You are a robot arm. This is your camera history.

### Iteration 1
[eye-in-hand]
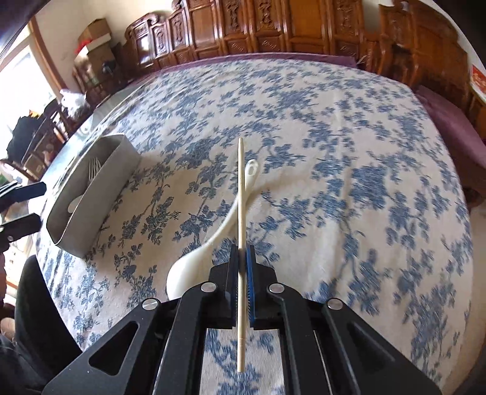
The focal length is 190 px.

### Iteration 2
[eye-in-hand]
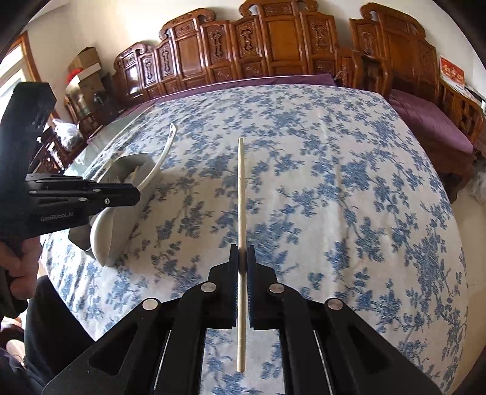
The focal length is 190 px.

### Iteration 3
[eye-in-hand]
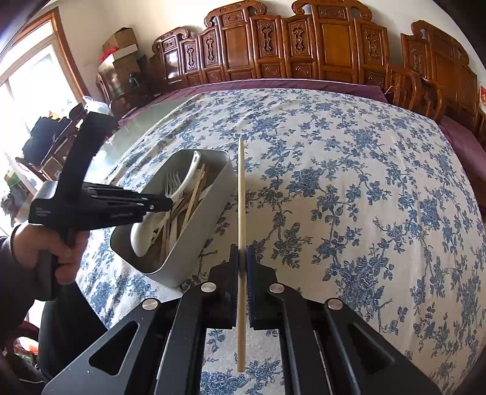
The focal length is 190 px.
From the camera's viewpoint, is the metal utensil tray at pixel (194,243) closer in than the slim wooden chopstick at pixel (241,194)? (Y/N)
N
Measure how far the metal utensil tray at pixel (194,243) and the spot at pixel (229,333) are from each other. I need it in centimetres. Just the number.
11.6
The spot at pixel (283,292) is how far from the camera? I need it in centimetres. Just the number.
7.6
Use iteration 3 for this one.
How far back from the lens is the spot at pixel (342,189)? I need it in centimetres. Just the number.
25.3
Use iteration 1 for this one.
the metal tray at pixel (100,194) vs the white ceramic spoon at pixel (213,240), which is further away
metal tray
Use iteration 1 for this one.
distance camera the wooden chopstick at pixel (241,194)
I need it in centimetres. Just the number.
15.7
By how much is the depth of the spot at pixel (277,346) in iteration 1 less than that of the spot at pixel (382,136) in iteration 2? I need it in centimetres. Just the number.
17.0
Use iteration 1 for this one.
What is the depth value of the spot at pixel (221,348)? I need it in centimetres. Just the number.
12.4
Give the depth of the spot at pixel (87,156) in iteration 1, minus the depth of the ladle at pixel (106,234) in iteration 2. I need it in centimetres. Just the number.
11.6
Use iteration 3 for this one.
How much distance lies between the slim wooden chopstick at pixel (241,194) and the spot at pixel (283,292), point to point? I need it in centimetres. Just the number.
9.7
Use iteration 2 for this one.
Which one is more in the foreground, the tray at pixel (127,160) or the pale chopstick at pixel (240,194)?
pale chopstick
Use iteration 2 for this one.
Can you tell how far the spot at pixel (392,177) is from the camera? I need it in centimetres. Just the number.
22.4
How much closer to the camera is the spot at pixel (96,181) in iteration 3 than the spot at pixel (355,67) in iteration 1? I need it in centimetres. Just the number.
12.8
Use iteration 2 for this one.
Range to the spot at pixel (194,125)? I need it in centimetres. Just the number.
45.0
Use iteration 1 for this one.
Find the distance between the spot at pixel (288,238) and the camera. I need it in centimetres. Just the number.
16.6
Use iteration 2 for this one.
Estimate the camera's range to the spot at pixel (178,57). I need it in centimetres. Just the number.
107.4
